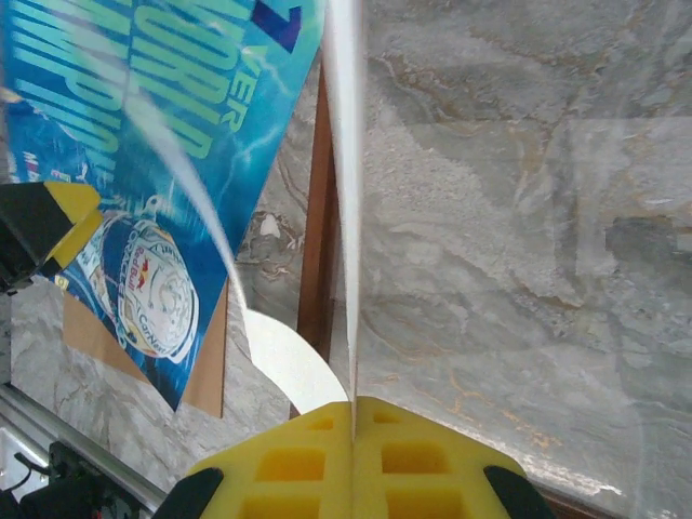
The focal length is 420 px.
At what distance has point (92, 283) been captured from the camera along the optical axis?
1.627 feet

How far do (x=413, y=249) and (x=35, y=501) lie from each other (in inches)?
20.17

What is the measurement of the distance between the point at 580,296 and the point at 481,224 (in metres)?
0.065

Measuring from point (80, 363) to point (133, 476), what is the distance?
15.7 cm

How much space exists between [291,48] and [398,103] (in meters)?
0.105

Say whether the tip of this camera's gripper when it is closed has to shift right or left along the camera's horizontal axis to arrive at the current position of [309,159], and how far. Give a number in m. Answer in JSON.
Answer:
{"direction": "left", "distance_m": 0.029}

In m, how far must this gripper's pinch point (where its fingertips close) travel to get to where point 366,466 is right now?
0.030

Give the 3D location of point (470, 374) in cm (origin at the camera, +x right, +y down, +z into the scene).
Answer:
(7.5, 7.0, 25.6)

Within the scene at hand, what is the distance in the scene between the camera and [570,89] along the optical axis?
0.220 meters

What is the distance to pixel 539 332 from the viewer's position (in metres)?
0.234

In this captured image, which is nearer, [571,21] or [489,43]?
[571,21]

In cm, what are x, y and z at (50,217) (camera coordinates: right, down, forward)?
(-21.2, -3.0, 29.8)

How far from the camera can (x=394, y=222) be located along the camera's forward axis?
11.01 inches

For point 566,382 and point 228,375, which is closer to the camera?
point 566,382

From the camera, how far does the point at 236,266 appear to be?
0.363m

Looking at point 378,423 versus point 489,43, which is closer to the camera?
point 378,423

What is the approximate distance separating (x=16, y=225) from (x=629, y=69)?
0.380m

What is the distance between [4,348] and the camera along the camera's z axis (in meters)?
0.661

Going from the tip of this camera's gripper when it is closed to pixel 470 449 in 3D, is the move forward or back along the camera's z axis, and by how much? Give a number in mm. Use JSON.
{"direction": "back", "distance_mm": 26}

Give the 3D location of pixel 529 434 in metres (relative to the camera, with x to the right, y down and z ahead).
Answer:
(0.103, 0.099, 0.238)

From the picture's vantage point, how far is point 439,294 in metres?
0.265

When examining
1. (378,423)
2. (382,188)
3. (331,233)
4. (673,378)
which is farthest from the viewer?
(331,233)

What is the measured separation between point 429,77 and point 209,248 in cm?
23.6

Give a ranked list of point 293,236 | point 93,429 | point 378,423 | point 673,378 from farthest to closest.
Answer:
point 93,429 > point 293,236 > point 673,378 > point 378,423

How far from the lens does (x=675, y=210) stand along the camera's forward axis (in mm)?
199

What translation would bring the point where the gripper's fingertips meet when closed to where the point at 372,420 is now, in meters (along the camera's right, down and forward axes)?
(0.004, -0.005, -0.013)

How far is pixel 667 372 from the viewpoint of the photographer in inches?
7.98
